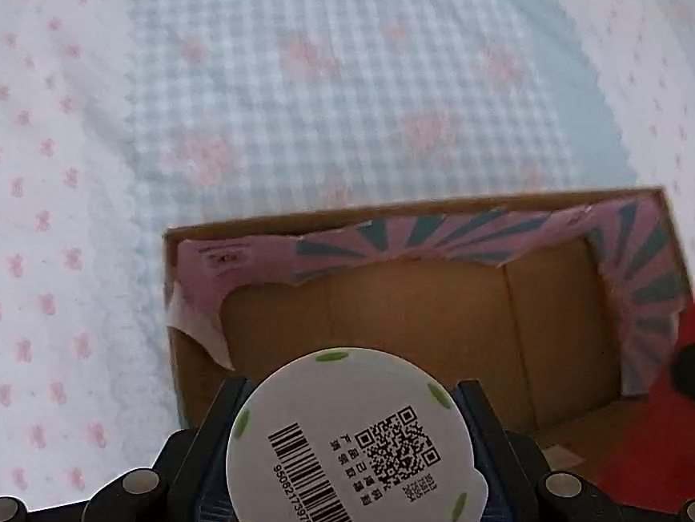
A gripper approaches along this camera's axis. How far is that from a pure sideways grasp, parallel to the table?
About 75°
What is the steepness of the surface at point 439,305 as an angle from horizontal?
About 0°
